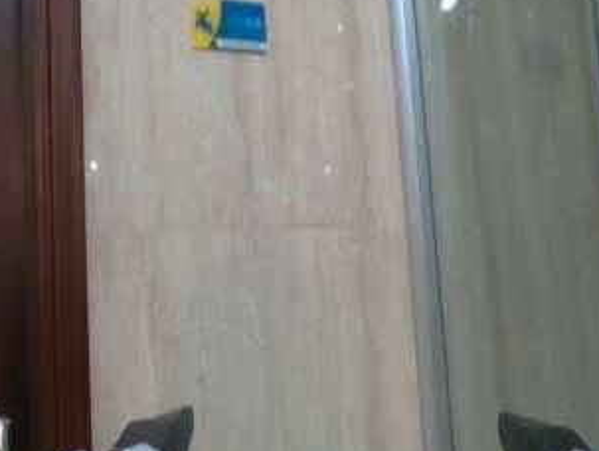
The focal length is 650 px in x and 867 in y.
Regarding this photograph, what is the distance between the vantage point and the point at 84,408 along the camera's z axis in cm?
81.7

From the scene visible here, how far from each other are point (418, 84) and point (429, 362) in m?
0.338

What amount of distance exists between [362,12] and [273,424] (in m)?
0.518

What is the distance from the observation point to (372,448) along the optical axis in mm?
965

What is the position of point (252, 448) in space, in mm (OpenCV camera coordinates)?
(-66, 233, 903)

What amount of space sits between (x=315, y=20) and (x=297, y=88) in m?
0.094

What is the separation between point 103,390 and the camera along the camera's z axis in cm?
84.8

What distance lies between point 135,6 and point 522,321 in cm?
64.2

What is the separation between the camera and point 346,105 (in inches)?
40.34

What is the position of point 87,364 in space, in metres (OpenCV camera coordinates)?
(-0.270, 0.133, 0.826)

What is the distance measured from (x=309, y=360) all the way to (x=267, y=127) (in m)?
0.271

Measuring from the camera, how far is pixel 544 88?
81.2cm

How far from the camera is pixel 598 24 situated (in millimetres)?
715

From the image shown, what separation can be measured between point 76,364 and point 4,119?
305 millimetres

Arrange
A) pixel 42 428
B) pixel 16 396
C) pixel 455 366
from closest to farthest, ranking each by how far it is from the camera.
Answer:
pixel 42 428 → pixel 16 396 → pixel 455 366

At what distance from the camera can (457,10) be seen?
1047 mm

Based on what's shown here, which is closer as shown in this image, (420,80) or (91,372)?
(91,372)

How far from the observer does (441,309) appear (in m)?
0.998

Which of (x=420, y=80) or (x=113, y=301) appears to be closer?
(x=113, y=301)

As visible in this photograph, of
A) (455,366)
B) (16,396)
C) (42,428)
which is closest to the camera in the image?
(42,428)

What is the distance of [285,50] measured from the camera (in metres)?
1.004

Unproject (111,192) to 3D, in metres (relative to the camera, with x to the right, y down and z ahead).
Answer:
(-0.258, -0.035, 0.887)
